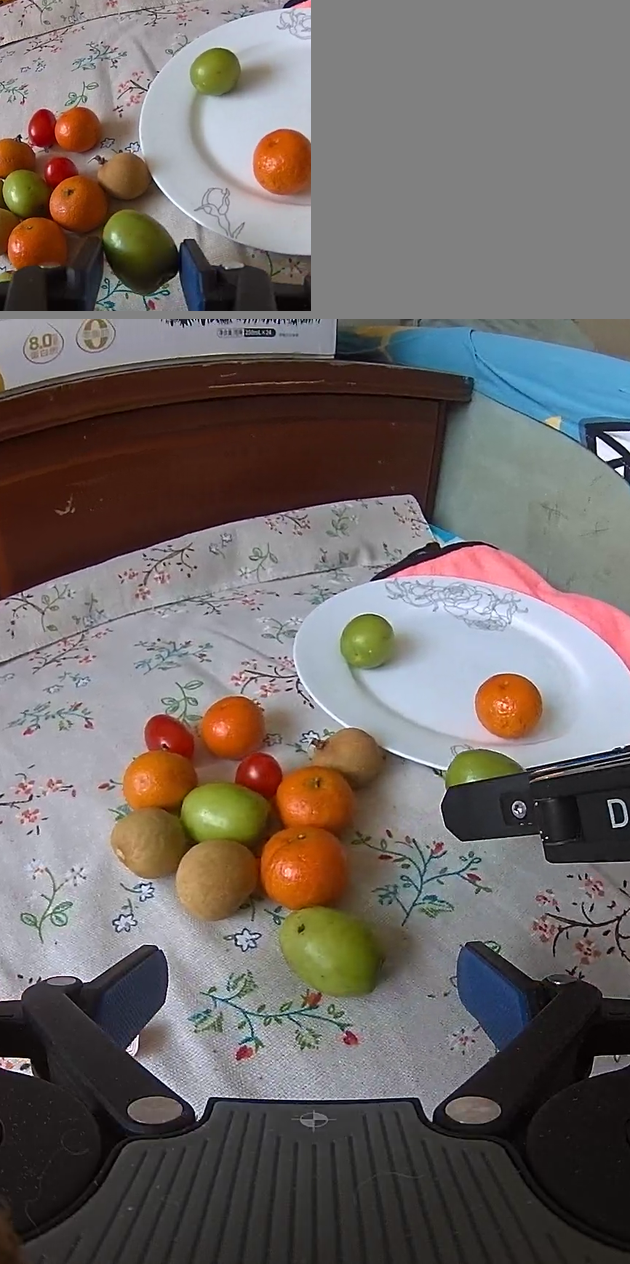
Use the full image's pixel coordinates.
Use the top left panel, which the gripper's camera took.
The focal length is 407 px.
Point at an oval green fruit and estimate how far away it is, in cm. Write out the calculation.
Pixel: (140, 250)
Edges: (112, 215), (163, 283)
Size in pixels = √((163 - 112)² + (283 - 215)²) = 85 px
True size ≈ 2.9 cm
Distance from the camera = focal length × true size / size in pixels = 407 × 2.9 / 85 = 13.9 cm
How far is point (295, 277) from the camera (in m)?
0.173
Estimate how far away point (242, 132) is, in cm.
23.4
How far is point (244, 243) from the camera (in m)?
0.176
